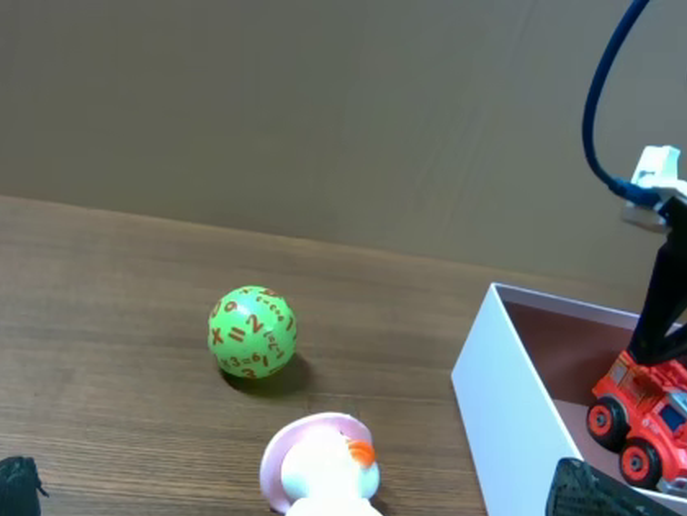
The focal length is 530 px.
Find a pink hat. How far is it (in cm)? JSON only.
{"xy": [331, 420], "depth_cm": 29.6}
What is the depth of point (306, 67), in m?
0.526
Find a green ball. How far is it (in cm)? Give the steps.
Position in the image: (251, 318)
Edge pixels: (252, 287), (252, 377)
Span in pixels = 377 - 287 = 90 px
True span ≈ 6.2 cm
Distance = focal length * true span / span in pixels = 530 * 6.2 / 90 = 36.5 cm
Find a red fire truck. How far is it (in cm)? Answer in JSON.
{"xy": [661, 420], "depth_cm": 35.2}
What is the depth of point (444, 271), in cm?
63.1
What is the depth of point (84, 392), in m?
0.341
